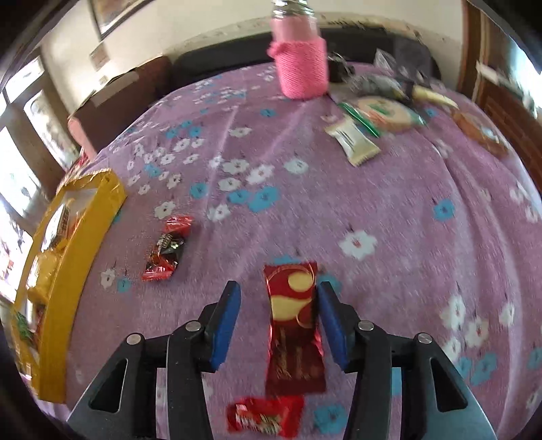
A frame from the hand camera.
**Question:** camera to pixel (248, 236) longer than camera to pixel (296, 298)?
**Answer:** yes

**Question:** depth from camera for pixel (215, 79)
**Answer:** 17.4 inches

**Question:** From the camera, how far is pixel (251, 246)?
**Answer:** 5.9 inches

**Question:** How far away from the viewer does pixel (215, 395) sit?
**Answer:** 3.8 inches

